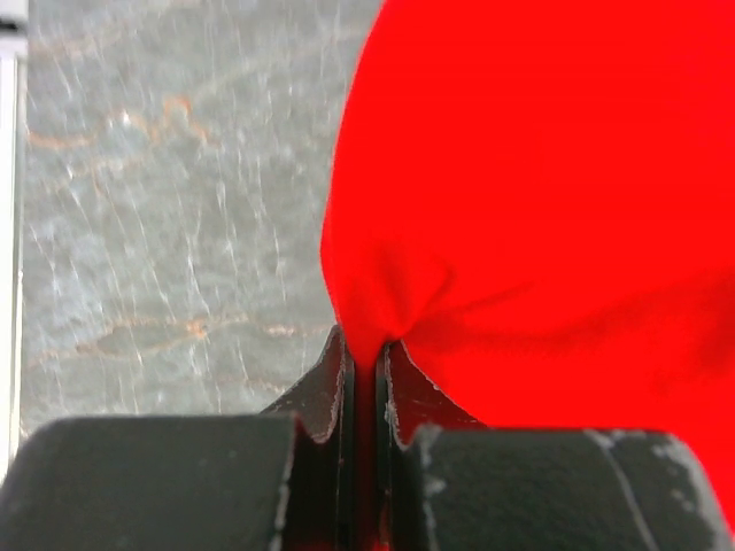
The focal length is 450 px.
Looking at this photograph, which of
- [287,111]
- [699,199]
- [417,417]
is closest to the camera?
[417,417]

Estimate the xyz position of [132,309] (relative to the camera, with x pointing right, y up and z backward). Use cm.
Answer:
(-11.7, -1.6, -21.7)

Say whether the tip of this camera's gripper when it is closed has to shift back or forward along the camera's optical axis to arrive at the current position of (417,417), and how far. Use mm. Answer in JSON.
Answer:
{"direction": "back", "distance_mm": 75}

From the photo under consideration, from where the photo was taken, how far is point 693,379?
0.493ft

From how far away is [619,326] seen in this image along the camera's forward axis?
0.493 ft

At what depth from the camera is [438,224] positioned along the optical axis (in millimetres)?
151

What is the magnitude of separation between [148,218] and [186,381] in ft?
0.260

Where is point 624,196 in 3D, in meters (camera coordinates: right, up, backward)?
(0.082, 0.026, -0.147)

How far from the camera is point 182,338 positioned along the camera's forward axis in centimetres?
21.2

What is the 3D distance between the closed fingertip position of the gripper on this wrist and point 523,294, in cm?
5.4

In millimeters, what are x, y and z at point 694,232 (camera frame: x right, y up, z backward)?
(105, 15, -146)

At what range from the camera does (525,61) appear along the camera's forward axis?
14.5cm

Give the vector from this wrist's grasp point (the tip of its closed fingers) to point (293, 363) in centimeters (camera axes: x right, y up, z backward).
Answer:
(-3.4, -2.0, -5.2)

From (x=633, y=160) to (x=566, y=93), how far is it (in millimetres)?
31

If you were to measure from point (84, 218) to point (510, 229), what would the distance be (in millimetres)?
199

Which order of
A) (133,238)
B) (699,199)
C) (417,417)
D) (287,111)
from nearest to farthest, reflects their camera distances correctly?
(417,417), (699,199), (287,111), (133,238)

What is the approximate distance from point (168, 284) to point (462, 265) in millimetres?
140

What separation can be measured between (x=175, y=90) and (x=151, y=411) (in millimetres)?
153

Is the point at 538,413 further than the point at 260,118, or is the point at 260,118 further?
the point at 260,118

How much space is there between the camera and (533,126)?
5.77 inches

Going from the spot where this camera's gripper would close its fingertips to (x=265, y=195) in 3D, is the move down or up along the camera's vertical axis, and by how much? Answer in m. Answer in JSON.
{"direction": "up", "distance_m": 0.054}

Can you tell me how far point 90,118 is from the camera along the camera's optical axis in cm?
21.1

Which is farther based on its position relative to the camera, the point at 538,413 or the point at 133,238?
the point at 133,238

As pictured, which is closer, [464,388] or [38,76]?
[464,388]

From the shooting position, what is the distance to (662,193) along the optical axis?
14.6 centimetres

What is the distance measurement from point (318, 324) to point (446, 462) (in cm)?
16.8

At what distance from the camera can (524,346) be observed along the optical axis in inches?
6.02
